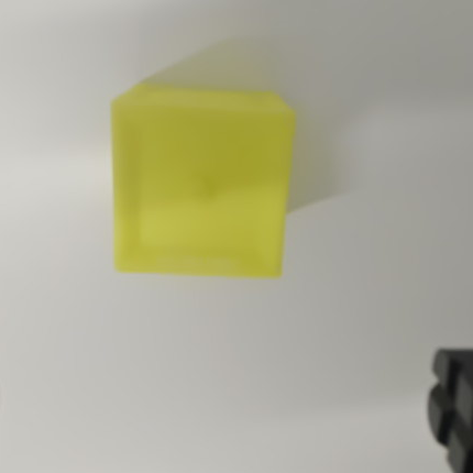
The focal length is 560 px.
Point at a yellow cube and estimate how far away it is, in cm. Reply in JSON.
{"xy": [202, 156], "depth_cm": 16.3}
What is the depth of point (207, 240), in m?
0.17
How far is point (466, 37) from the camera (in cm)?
20.4
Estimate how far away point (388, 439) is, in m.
0.26
